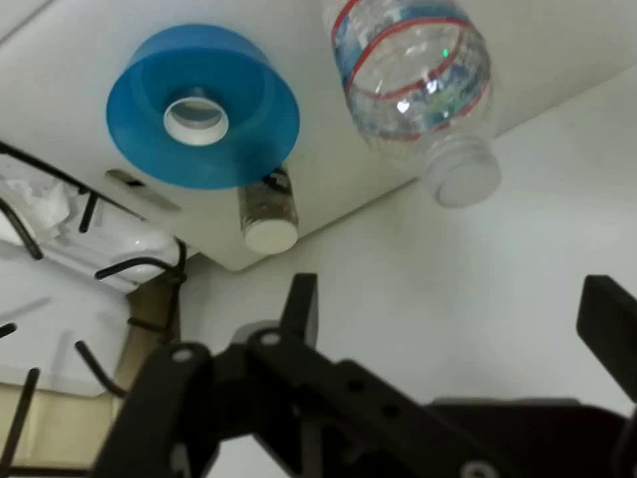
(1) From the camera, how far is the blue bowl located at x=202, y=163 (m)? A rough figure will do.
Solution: 0.37 metres
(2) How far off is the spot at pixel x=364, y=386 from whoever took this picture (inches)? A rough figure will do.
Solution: 4 inches
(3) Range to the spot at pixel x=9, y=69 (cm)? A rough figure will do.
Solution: 33 centimetres
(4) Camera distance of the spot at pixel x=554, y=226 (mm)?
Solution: 410 millimetres
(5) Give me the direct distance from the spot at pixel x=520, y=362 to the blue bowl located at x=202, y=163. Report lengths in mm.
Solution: 293 millimetres
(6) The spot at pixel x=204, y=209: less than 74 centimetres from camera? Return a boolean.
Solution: true
